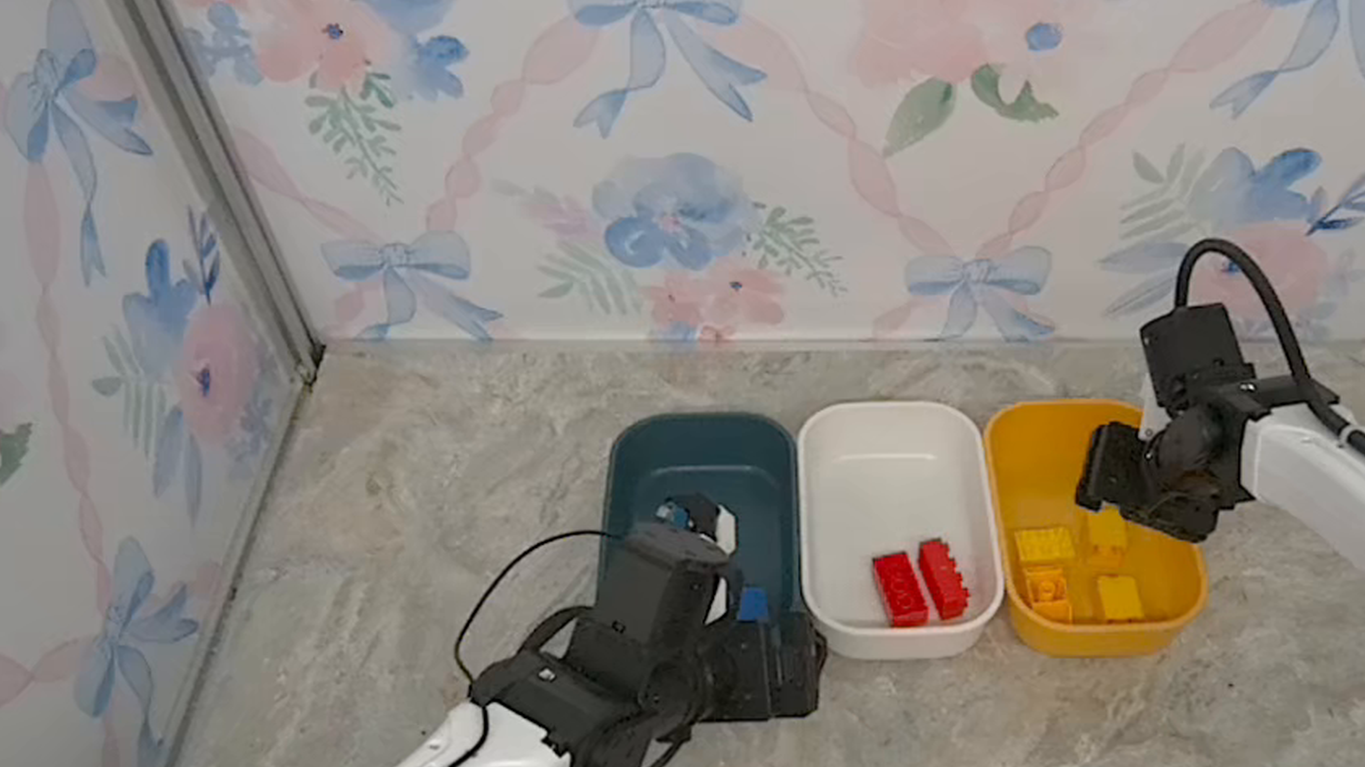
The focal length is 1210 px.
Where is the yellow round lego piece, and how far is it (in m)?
(1044, 584), 1.006 m
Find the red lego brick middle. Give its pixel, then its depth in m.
(951, 594), 1.024 m
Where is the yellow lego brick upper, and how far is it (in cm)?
(1044, 552), 105.4 cm
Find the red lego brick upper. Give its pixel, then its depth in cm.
(906, 607), 102.3 cm
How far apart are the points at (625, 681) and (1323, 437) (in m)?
0.425
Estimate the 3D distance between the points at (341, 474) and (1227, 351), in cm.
79.1
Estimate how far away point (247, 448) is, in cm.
117.8
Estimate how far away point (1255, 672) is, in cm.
100.5
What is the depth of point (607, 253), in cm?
117.9
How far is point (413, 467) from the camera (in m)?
1.140
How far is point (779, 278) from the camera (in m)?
1.204
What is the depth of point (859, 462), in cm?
112.0
